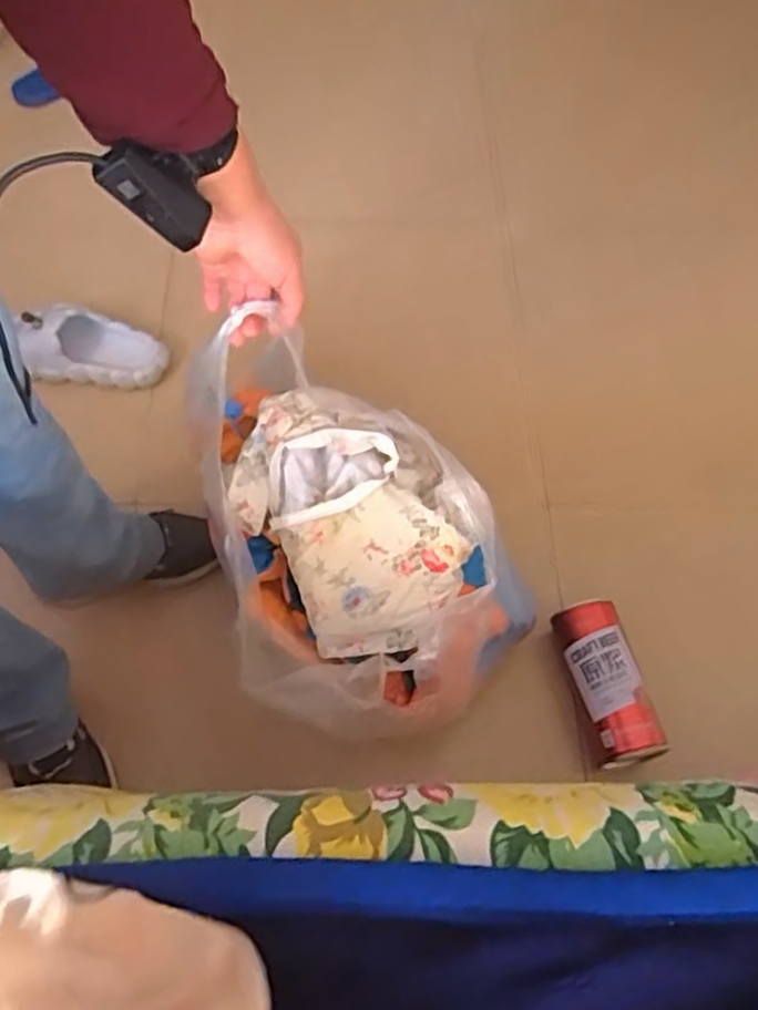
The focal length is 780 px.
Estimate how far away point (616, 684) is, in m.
0.92
